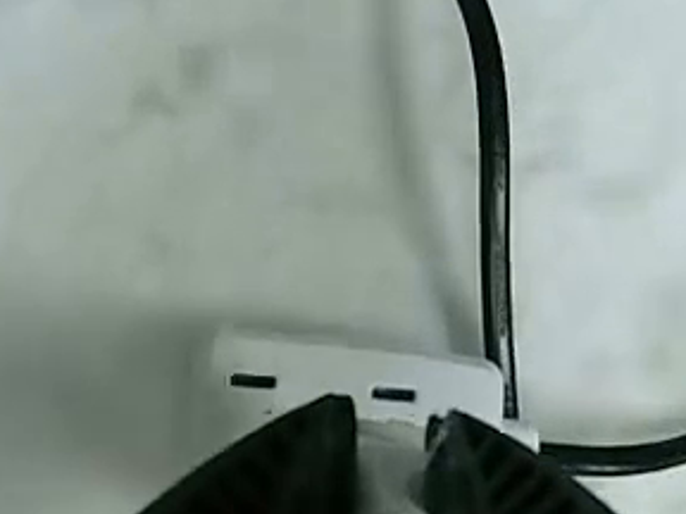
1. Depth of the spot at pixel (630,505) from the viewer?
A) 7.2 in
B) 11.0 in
A
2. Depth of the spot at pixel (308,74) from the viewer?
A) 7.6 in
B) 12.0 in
A
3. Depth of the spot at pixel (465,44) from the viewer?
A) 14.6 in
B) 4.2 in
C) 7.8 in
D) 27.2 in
C
